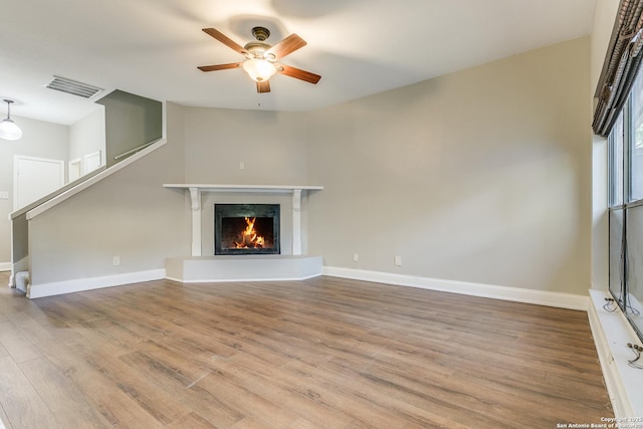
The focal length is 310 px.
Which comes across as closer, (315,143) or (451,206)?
(451,206)

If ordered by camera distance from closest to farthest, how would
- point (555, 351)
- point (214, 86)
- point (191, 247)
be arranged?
point (555, 351)
point (214, 86)
point (191, 247)

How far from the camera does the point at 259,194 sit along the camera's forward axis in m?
5.03

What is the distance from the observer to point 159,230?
4645 millimetres

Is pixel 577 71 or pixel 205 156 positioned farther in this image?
pixel 205 156

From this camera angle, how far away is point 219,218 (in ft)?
16.2

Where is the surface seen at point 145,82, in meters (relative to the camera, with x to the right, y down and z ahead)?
(-2.31, -1.72, 4.01)

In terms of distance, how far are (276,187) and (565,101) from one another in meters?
3.63

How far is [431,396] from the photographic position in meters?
1.60

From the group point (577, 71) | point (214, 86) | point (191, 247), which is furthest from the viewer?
point (191, 247)

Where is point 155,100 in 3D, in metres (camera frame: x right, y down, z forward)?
(-2.63, -1.79, 4.84)

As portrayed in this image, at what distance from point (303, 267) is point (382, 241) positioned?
123cm

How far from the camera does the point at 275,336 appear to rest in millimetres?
2408

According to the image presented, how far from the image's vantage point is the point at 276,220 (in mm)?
5074

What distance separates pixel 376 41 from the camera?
9.90ft

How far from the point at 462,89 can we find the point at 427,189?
1.24 m

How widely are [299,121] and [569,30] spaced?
11.6 ft

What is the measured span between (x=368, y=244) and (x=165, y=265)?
3092mm

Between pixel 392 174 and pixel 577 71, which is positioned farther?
pixel 392 174

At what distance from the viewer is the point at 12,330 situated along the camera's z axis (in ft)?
8.43

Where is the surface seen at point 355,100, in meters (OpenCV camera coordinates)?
(0.51, -1.71, 4.61)

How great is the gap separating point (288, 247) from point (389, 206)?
1.82 meters

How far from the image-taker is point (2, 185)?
211 inches
